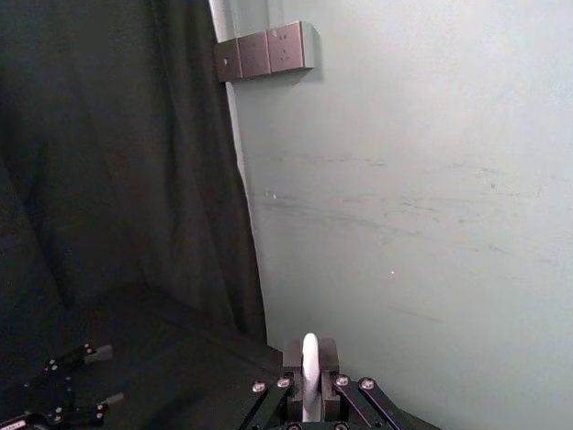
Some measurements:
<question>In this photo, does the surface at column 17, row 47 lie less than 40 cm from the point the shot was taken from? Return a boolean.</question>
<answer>False</answer>
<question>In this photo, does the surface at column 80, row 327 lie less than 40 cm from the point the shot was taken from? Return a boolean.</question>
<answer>False</answer>
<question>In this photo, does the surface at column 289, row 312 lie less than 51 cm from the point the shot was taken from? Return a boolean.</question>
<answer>False</answer>
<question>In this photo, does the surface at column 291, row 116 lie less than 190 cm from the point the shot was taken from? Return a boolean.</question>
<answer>True</answer>
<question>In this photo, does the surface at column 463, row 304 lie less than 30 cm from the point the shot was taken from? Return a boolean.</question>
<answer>False</answer>
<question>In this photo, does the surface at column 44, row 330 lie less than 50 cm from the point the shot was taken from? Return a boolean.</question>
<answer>False</answer>
